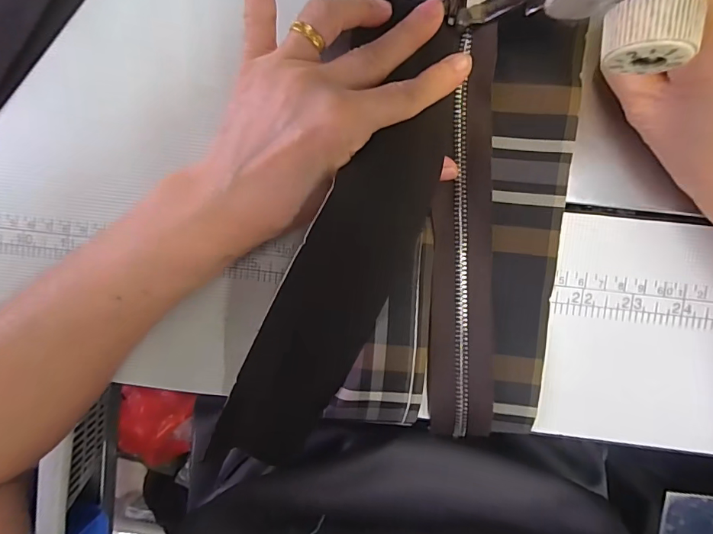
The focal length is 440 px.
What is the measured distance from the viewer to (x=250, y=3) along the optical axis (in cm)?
19.3

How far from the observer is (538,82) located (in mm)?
217

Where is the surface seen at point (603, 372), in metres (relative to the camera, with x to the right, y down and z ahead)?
(0.131, 0.056, 0.232)

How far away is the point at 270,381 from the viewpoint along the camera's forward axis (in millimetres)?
244

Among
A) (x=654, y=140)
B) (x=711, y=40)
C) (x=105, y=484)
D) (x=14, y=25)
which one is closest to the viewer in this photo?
(x=711, y=40)

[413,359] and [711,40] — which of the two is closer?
[711,40]

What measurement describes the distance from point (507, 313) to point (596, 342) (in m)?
0.050

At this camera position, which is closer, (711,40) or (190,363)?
(711,40)

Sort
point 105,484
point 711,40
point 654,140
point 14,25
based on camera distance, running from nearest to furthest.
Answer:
point 711,40
point 654,140
point 14,25
point 105,484

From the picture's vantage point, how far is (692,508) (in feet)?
1.590

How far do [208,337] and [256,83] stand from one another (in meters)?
0.135

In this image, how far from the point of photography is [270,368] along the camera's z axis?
0.237 meters

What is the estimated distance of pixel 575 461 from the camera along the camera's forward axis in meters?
0.366

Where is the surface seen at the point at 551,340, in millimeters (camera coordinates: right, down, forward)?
(103, 39, 230)

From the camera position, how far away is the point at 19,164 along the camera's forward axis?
0.240m

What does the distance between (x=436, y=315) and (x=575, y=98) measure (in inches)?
5.03

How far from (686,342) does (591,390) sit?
0.055 meters

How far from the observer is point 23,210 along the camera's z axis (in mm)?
244

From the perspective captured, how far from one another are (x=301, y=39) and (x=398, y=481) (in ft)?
0.835

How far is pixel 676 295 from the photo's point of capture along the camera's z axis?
226 mm

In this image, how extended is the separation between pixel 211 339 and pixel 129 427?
67.9 cm

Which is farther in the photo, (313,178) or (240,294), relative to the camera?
(240,294)

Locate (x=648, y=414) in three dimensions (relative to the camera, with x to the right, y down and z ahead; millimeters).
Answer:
(155, 78, 232)
